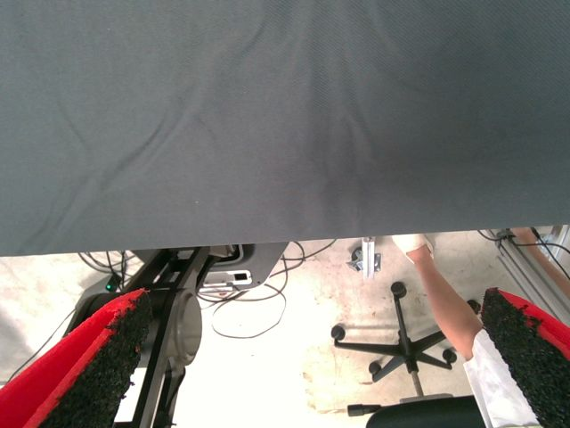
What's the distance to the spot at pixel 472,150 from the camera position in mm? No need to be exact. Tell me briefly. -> The spot at pixel 472,150 is at a depth of 205 millimetres.
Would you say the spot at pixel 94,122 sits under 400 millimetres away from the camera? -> yes
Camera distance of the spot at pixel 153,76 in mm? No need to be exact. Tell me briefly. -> Seen from the camera, the spot at pixel 153,76 lies at a depth of 182 millimetres.
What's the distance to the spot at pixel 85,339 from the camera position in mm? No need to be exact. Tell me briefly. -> In this image, the depth of the spot at pixel 85,339 is roughly 72 millimetres.
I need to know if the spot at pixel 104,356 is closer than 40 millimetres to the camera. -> no
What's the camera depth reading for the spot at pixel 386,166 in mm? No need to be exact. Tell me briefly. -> Seen from the camera, the spot at pixel 386,166 lies at a depth of 212 millimetres.
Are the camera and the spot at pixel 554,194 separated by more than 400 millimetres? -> no
